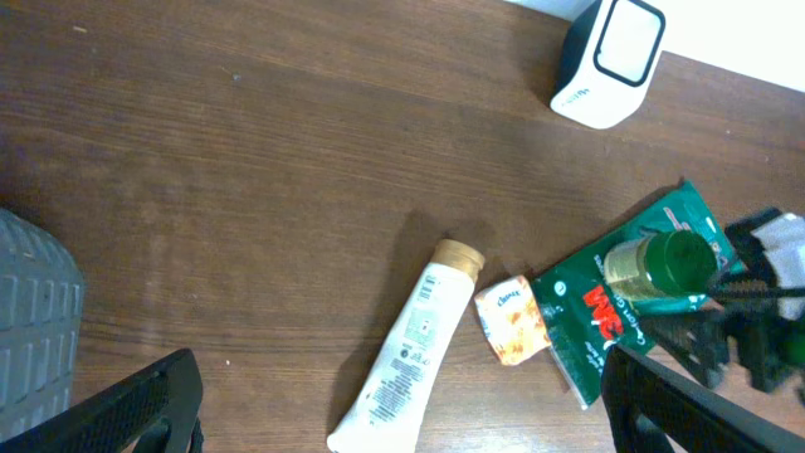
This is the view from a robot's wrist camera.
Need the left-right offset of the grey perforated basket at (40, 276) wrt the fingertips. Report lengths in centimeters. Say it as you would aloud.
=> left twenty centimetres
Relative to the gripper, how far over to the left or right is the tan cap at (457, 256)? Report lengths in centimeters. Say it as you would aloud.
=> right five centimetres
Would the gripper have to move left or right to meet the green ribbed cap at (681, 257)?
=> right
